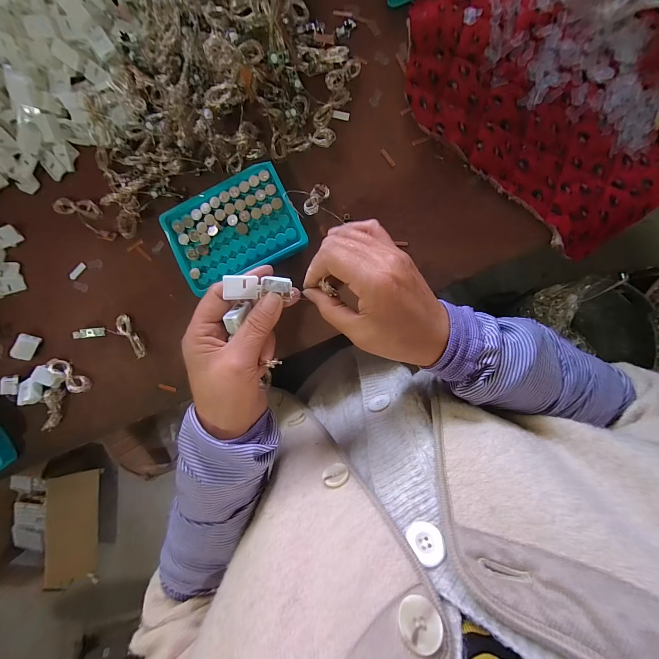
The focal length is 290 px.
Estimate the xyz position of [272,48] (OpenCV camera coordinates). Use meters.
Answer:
(-0.057, -0.283, 0.291)

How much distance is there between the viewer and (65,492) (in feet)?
3.45

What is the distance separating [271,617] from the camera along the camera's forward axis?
17.3 centimetres

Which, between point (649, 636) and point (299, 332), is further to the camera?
point (299, 332)

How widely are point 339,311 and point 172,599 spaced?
0.31 meters

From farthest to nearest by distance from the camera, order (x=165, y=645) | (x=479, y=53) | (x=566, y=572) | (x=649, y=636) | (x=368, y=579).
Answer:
1. (x=479, y=53)
2. (x=165, y=645)
3. (x=368, y=579)
4. (x=566, y=572)
5. (x=649, y=636)

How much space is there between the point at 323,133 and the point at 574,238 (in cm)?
29.4

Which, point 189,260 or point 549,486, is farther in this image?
point 189,260

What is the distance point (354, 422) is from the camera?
1.037 ft

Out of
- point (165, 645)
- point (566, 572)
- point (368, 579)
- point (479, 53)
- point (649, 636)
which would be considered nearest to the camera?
point (649, 636)

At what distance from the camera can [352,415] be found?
1.073ft

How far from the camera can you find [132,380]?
13.61 inches

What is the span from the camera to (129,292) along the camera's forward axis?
0.34 meters

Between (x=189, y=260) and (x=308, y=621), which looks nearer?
(x=308, y=621)

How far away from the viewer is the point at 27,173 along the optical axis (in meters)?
0.34

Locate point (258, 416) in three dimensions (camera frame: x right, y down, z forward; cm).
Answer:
(-6.1, 7.5, 25.0)

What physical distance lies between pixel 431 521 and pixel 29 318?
0.49m

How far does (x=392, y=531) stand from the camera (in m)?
0.19

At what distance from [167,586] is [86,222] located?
395 millimetres

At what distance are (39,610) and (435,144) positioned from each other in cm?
203.8

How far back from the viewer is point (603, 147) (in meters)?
0.30

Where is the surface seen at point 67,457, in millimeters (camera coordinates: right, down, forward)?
(-939, 461, 1035)

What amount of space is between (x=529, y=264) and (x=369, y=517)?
2.172ft
